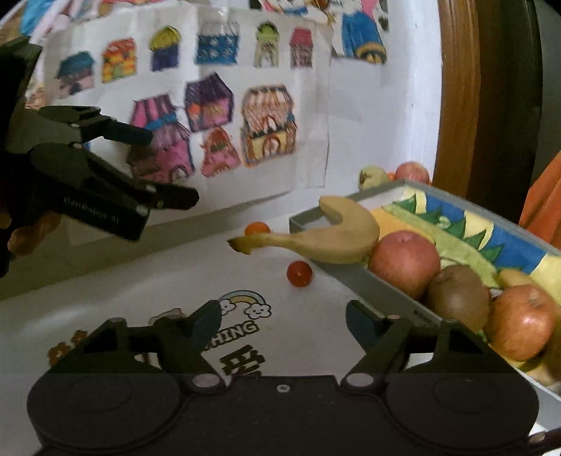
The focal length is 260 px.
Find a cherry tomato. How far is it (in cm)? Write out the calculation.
Location: (298, 273)
Opposite edges: (290, 264), (309, 283)
Size in the image = sqrt((309 - 290)^2 + (283 - 264)^2) = 27 px
Actual size: about 2.6 cm
Distance from the camera = focal length * actual size / size in the image = 260 * 2.6 / 27 = 25.0 cm
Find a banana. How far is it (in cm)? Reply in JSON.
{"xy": [345, 242], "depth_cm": 20.0}
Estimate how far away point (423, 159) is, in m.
0.459
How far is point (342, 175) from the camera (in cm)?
42.3
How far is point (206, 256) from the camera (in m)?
0.301
